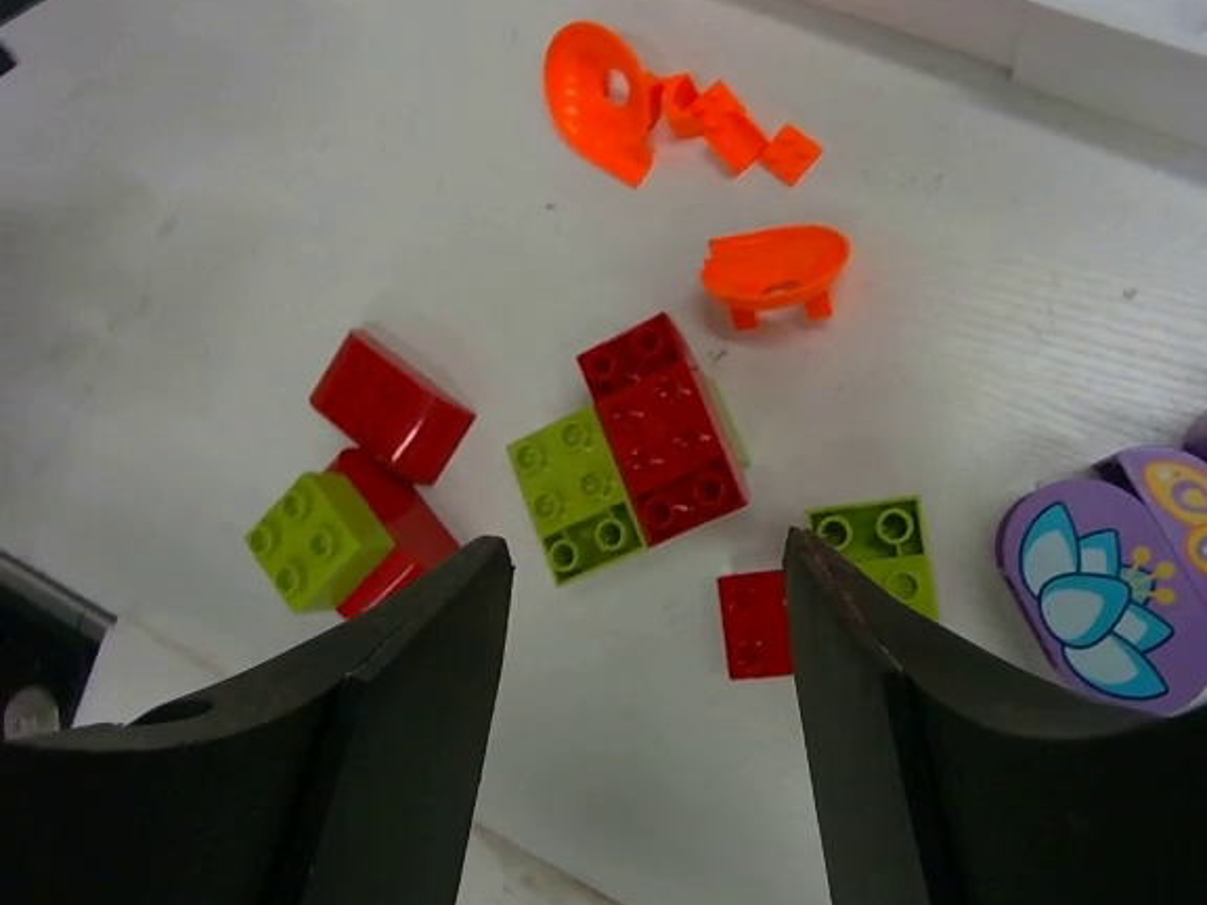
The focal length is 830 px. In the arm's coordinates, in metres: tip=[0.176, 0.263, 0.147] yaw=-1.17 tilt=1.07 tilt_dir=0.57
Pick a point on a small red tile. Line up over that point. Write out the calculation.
Small red tile: at (755, 623)
Going straight down, the gripper lands at: (763, 566)
Error right in the picture ≈ -0.003 m
Error up in the picture ≈ -0.016 m
Picture right, in the arm's axes = (cos(yaw), sin(yaw)) = (cos(-1.17), sin(-1.17)) = (0.390, -0.921)
Picture up, in the arm's axes = (-sin(yaw), cos(yaw)) = (0.921, 0.390)
Move = error right × picture right + error up × picture up = -0.003 × (0.390, -0.921) + (-0.016) × (0.921, 0.390) = (-0.016, -0.003) m
New position = tip + move = (0.176, 0.263) + (-0.016, -0.003) = (0.160, 0.260) m
Length of the move = √((-0.016)² + (-0.003)²) = 0.016 m
Lined up before moving (within 0.02 m)? 0.016 < 0.02, so yes
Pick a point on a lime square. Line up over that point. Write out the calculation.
Lime square: at (876, 549)
Going straight down, the gripper lands at: (763, 566)
Error right in the picture ≈ 0.035 m
Error up in the picture ≈ 0.004 m
Picture right, in the arm's axes = (cos(yaw), sin(yaw)) = (cos(-1.17), sin(-1.17)) = (0.390, -0.921)
Picture up, in the arm's axes = (-sin(yaw), cos(yaw)) = (0.921, 0.390)
Move = error right × picture right + error up × picture up = 0.035 × (0.390, -0.921) + 0.004 × (0.921, 0.390) = (0.017, -0.031) m
New position = tip + move = (0.176, 0.263) + (0.017, -0.031) = (0.193, 0.232) m
Length of the move = √(0.017² + (-0.031)²) = 0.035 m
Lined up before moving (within 0.02 m)? 0.035 ≥ 0.02, so no
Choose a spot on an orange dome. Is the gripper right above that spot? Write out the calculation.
Orange dome: at (776, 267)
Going straight down, the gripper lands at: (763, 566)
Error right in the picture ≈ 0.007 m
Error up in the picture ≈ 0.095 m
Picture right, in the arm's axes = (cos(yaw), sin(yaw)) = (cos(-1.17), sin(-1.17)) = (0.390, -0.921)
Picture up, in the arm's axes = (-sin(yaw), cos(yaw)) = (0.921, 0.390)
Move = error right × picture right + error up × picture up = 0.007 × (0.390, -0.921) + 0.095 × (0.921, 0.390) = (0.090, 0.031) m
New position = tip + move = (0.176, 0.263) + (0.090, 0.031) = (0.266, 0.294) m
Length of the move = √(0.090² + 0.031²) = 0.095 m
Lined up (within 0.02 m)? 0.095 ≥ 0.02, so no
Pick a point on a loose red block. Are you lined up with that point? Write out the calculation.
Loose red block: at (390, 401)
Going straight down, the gripper lands at: (763, 566)
Error right in the picture ≈ -0.131 m
Error up in the picture ≈ 0.060 m
Picture right, in the arm's axes = (cos(yaw), sin(yaw)) = (cos(-1.17), sin(-1.17)) = (0.390, -0.921)
Picture up, in the arm's axes = (-sin(yaw), cos(yaw)) = (0.921, 0.390)
Move = error right × picture right + error up × picture up = -0.131 × (0.390, -0.921) + 0.060 × (0.921, 0.390) = (0.004, 0.144) m
New position = tip + move = (0.176, 0.263) + (0.004, 0.144) = (0.180, 0.407) m
Length of the move = √(0.004² + 0.144²) = 0.144 m
Lined up (within 0.02 m)? 0.144 ≥ 0.02, so no
